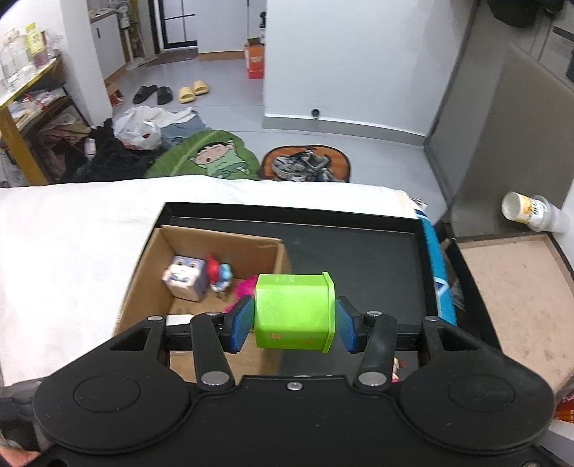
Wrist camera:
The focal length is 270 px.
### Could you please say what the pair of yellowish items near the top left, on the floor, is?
It is a pair of yellowish slippers or sandals.

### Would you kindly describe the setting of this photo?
It is an indoor room with a grey floor and white walls.

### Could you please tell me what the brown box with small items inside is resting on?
A black surface

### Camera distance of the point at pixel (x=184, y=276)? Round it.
30cm

